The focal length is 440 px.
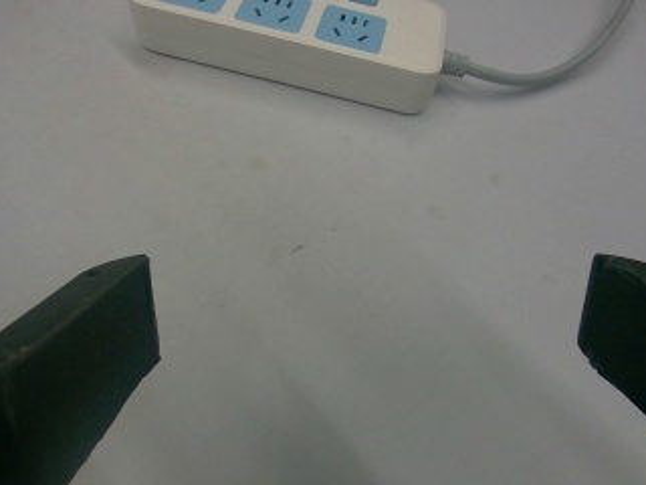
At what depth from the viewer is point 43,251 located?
17.5 cm

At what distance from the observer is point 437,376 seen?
0.168m

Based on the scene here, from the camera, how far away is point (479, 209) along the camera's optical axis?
21.4 cm

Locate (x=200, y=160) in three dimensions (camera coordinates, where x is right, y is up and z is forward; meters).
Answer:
(-0.058, 0.039, 0.208)

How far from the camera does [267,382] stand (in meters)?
0.159

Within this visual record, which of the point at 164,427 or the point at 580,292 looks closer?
the point at 164,427

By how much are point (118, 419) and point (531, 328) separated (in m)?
0.162

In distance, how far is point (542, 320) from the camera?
0.186 meters

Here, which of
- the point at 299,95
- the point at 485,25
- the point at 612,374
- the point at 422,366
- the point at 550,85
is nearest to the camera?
the point at 612,374

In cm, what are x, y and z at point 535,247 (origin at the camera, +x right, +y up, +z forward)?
(10.1, -0.2, 20.6)

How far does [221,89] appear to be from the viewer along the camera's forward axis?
235mm

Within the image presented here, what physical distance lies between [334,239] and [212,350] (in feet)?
0.227

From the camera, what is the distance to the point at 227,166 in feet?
0.683

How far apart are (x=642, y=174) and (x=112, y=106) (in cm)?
28.7

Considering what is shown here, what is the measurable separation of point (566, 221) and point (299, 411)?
160 millimetres

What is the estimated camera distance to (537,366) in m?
0.175

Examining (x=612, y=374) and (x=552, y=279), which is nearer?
(x=612, y=374)
